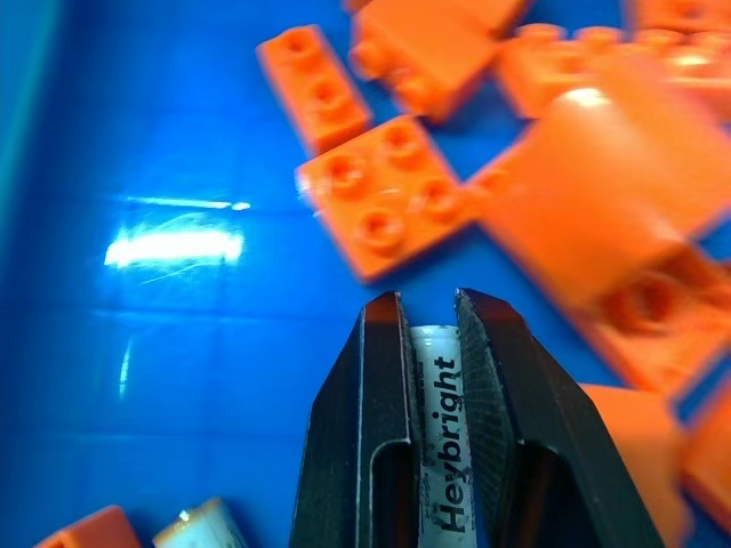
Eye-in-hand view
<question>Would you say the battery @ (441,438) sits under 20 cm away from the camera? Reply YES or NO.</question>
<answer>YES</answer>
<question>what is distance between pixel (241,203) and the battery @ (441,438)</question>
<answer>6.9 cm</answer>
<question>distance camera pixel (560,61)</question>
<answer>10.8 cm</answer>
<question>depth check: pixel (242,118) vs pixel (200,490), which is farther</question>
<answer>pixel (242,118)</answer>
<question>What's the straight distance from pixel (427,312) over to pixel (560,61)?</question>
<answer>6.9 cm</answer>
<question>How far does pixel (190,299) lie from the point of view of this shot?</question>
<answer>10.1 cm</answer>
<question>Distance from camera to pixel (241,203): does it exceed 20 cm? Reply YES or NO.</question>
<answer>NO</answer>
